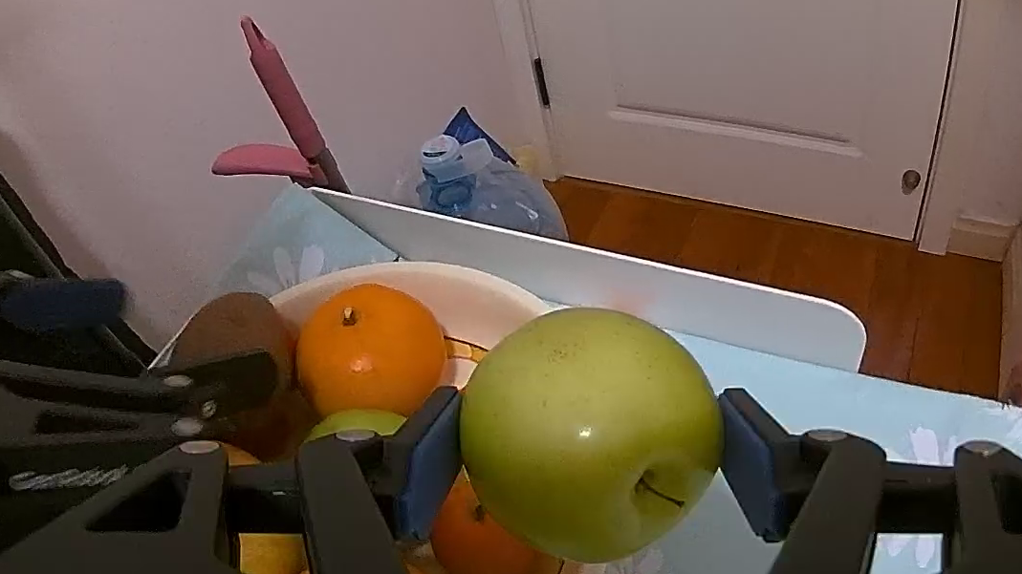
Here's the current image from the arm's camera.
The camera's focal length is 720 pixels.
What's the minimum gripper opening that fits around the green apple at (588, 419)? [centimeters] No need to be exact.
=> about 5 centimeters
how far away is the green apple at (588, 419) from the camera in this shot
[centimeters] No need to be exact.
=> about 12 centimeters
